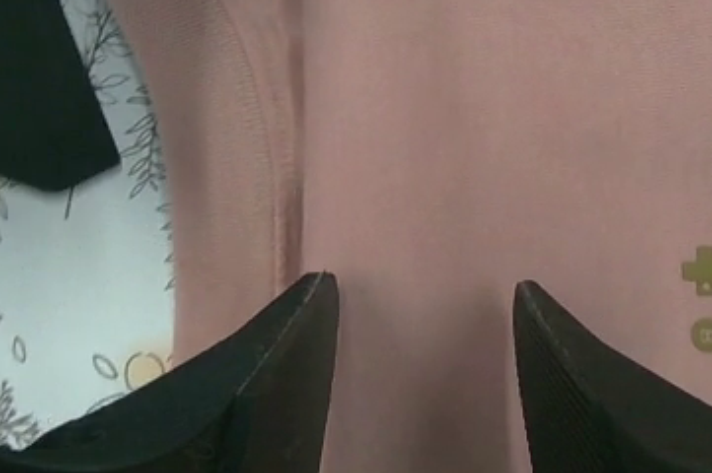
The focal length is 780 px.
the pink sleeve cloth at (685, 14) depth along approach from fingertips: 0.057 meters
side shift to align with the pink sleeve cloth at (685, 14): 0.057 meters right
